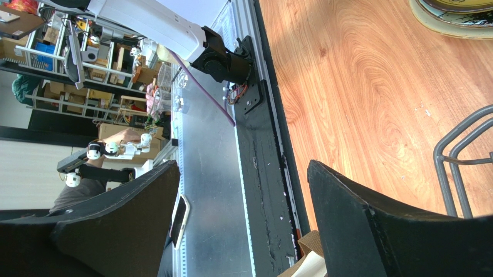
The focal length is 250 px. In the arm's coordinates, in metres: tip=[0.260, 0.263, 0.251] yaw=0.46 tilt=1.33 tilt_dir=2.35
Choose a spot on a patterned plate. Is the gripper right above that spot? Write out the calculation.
Patterned plate: at (480, 19)
Where the gripper would land: (406, 186)
Offset right in the image ≈ 0.100 m
Offset up in the image ≈ 0.143 m
Image right, in the arm's axes = (cos(yaw), sin(yaw)) = (cos(0.46), sin(0.46)) = (0.896, 0.444)
Image up, in the arm's axes = (-sin(yaw), cos(yaw)) = (-0.444, 0.896)
Move = offset right × image right + offset up × image up = 0.100 × (0.896, 0.444) + 0.143 × (-0.444, 0.896) = (0.026, 0.173) m
Target = tip + move = (0.260, 0.263) + (0.026, 0.173) = (0.286, 0.436) m
Length of the move = √(0.026² + 0.173²) = 0.175 m
Lined up (within 0.02 m)? 0.175 ≥ 0.02, so no
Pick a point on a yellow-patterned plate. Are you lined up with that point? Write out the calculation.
Yellow-patterned plate: at (451, 30)
Where the gripper would land: (406, 186)
Offset right in the image ≈ 0.080 m
Offset up in the image ≈ 0.148 m
Image right, in the arm's axes = (cos(yaw), sin(yaw)) = (cos(0.46), sin(0.46)) = (0.896, 0.444)
Image up, in the arm's axes = (-sin(yaw), cos(yaw)) = (-0.444, 0.896)
Move = offset right × image right + offset up × image up = 0.080 × (0.896, 0.444) + 0.148 × (-0.444, 0.896) = (0.006, 0.168) m
Target = tip + move = (0.260, 0.263) + (0.006, 0.168) = (0.266, 0.431) m
Length of the move = √(0.006² + 0.168²) = 0.168 m
Lined up (within 0.02 m)? 0.168 ≥ 0.02, so no
